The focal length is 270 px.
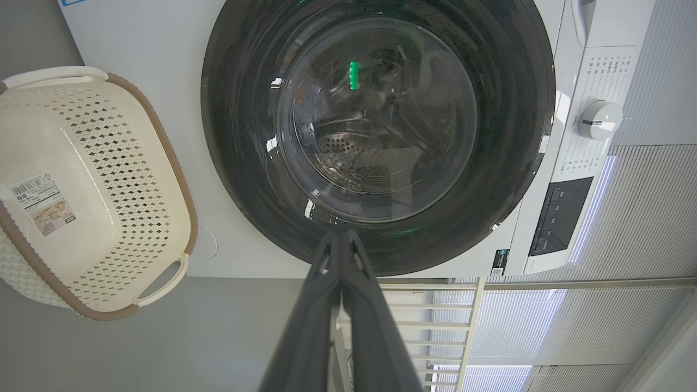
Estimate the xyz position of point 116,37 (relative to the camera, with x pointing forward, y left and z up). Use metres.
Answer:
(0.350, 0.322, 0.216)

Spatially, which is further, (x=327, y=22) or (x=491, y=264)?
(x=491, y=264)

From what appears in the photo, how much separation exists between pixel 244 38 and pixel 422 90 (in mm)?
241

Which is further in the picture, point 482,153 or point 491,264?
point 491,264

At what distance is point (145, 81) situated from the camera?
1.230 feet

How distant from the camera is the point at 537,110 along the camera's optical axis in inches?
12.06

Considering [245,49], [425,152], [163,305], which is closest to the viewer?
[245,49]

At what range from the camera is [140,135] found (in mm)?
389

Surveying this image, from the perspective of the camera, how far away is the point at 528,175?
1.108ft

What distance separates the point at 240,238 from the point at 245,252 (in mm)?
33

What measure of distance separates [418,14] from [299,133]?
22.7cm

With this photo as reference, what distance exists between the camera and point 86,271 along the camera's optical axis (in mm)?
368

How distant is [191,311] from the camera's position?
611 millimetres

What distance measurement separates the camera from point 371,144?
16.50 inches

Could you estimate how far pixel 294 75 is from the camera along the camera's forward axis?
0.370 meters

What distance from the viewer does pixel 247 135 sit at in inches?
14.56

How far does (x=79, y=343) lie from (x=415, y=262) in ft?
1.681

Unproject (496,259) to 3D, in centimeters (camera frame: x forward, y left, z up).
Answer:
(45.2, -25.6, -11.7)

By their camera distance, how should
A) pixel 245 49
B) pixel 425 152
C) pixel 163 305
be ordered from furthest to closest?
pixel 163 305
pixel 425 152
pixel 245 49

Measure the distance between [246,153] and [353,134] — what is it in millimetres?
162

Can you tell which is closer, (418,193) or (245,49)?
(245,49)

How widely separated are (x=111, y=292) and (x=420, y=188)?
1.509 feet

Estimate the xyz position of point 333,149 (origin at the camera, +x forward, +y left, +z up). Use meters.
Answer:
(0.428, 0.023, 0.067)
